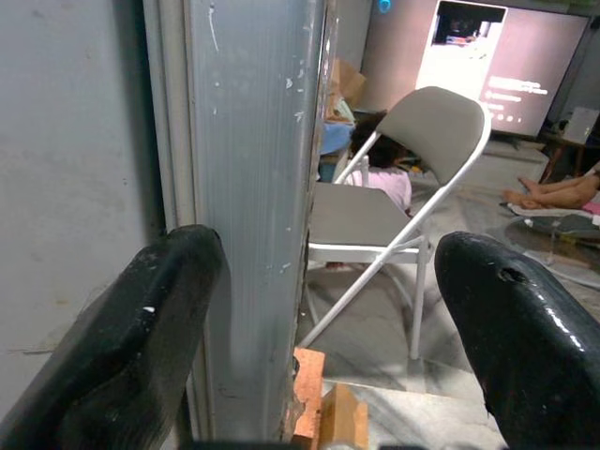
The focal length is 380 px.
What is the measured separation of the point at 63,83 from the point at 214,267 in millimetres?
54

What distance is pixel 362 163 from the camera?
118.5 cm

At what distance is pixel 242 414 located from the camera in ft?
0.463

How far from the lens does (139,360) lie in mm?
59

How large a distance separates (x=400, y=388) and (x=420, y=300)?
25.4 cm

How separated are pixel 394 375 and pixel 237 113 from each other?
1097 mm

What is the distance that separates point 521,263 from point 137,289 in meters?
0.072

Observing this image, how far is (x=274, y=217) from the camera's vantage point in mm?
104

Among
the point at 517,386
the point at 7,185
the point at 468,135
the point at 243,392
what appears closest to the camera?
the point at 517,386

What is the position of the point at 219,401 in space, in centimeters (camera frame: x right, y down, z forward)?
(-3.0, 6.4, 13.8)

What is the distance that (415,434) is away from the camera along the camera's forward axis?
92.1 centimetres

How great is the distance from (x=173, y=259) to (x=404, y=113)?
3.534ft

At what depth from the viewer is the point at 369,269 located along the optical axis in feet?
2.966

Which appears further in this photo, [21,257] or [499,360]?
[21,257]

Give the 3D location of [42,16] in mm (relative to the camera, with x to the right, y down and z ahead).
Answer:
(-55, -45, 80)

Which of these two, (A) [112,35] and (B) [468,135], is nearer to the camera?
(A) [112,35]

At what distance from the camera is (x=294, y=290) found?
4.67 inches

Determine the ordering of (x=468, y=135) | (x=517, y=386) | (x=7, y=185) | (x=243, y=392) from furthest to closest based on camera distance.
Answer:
(x=468, y=135) > (x=243, y=392) > (x=7, y=185) > (x=517, y=386)

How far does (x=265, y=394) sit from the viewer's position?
5.40 inches

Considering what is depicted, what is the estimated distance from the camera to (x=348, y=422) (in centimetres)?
88.6

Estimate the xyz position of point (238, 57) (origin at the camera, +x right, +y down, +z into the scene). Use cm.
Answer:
(-1.4, -3.8, 8.5)

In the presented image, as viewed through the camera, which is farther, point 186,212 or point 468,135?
point 468,135

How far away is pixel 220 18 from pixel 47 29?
3.7cm
